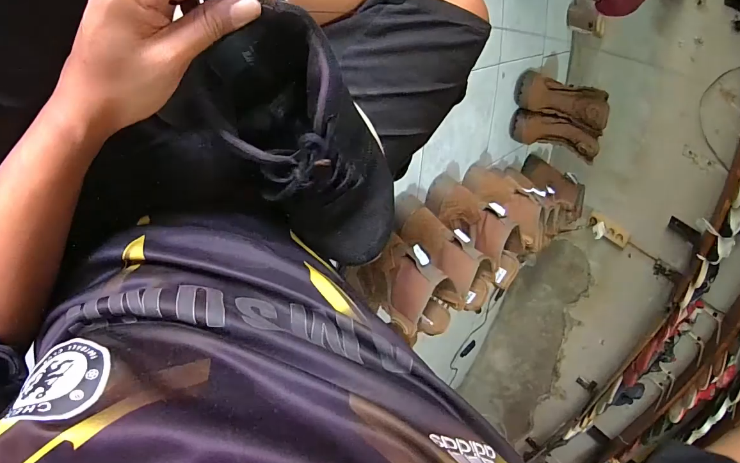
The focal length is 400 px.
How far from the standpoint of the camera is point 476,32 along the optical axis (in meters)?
0.36

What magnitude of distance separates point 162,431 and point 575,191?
4.481 feet

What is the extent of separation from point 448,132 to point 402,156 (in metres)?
0.49

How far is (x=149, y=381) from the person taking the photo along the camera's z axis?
0.14 meters

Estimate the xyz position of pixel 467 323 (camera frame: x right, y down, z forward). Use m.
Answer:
(0.478, 0.440, 1.826)

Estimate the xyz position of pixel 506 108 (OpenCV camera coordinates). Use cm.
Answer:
(40.6, -33.3, 105.3)

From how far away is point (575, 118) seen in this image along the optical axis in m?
1.04

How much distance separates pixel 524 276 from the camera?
1978 millimetres

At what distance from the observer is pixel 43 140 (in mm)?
161

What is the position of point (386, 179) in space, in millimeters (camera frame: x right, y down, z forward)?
(15, -46, 356)

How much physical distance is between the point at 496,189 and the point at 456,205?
0.578 ft

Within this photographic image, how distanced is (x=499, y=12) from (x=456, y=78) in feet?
2.09

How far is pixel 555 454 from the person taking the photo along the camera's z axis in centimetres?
218.9

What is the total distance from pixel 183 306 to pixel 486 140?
0.99 m

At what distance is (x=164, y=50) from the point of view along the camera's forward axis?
0.17 meters

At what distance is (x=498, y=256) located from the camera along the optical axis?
31.50 inches

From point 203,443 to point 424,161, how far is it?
0.79 m

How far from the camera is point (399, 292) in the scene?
676 millimetres
